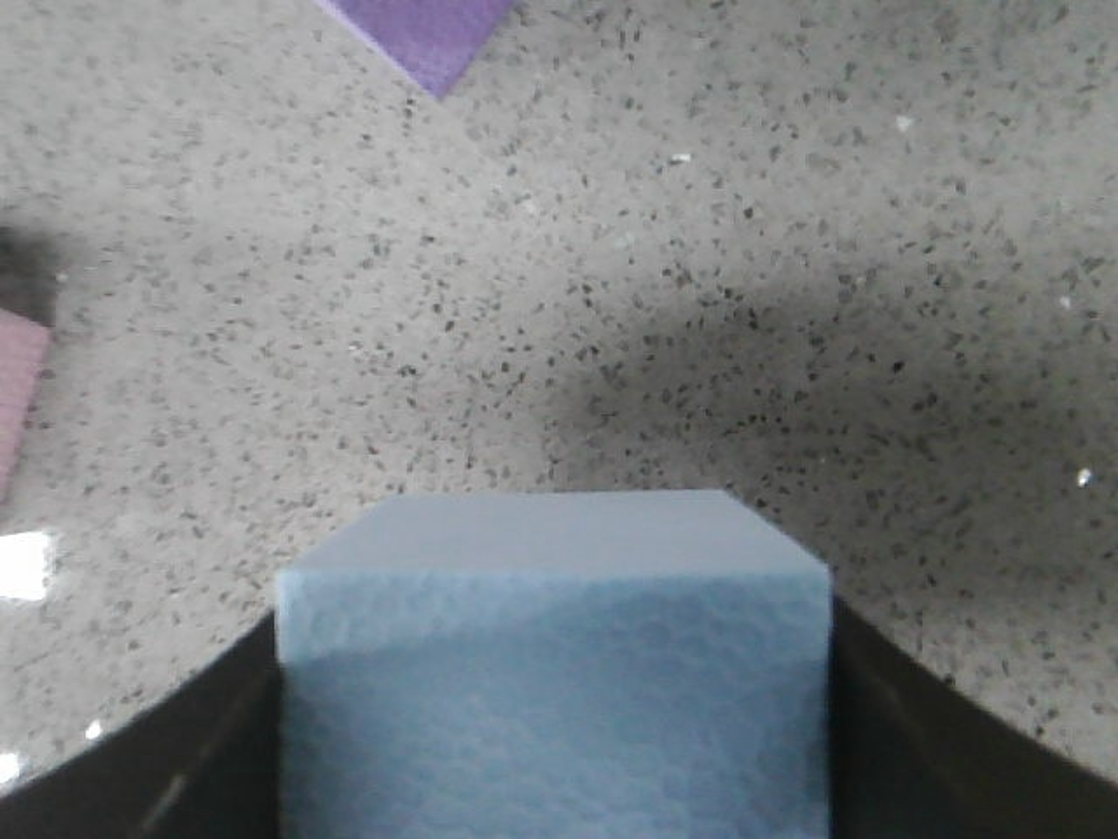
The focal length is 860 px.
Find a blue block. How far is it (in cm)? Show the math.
Pixel: (596, 665)
Edges: (283, 665), (827, 665)
Apparent span = 827 - 283 = 544 px
Real span ~ 5.7 cm
Depth = focal length * real span / apparent span = 860 * 5.7 / 544 = 9.0 cm
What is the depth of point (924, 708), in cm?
8.0
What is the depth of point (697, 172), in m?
0.193
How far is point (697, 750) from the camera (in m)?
0.094
